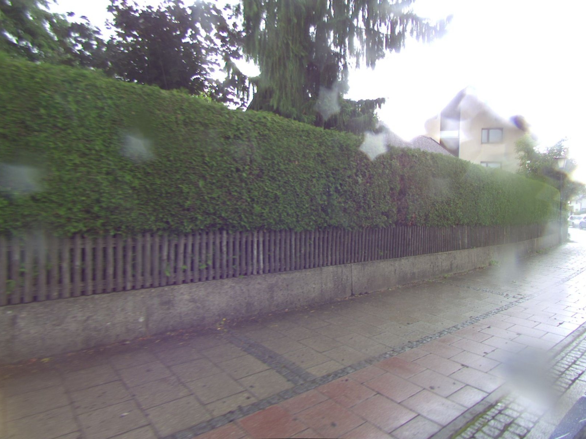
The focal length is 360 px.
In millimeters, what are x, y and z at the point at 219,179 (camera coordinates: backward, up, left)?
(-4214, 445, 843)

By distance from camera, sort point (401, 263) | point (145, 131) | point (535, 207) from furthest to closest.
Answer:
point (535, 207) → point (401, 263) → point (145, 131)

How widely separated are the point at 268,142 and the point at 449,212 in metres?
5.01

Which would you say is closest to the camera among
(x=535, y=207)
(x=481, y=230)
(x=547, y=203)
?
(x=481, y=230)

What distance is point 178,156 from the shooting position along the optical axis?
3.90 meters

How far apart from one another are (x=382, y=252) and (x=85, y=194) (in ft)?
15.2

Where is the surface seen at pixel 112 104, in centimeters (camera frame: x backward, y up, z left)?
(-352, 107, 172)

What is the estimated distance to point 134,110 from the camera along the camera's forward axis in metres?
3.64

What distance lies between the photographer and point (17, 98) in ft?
10.1

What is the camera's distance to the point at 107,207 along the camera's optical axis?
355 centimetres

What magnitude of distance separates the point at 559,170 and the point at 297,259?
59.3 ft

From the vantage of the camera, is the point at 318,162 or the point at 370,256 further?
the point at 370,256

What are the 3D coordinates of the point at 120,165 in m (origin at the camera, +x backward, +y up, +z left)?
(-3.57, 0.50, 1.67)

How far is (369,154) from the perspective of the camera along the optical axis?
5.92 meters

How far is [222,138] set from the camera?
4.21 metres

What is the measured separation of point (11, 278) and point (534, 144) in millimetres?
23653

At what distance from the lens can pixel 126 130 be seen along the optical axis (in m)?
3.58

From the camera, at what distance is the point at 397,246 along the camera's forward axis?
23.4 feet

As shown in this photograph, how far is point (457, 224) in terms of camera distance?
832cm

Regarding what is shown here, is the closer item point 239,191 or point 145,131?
point 145,131

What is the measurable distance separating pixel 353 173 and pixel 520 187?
8.24 meters

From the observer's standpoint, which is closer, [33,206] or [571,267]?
[33,206]

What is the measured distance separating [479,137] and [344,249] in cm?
3201
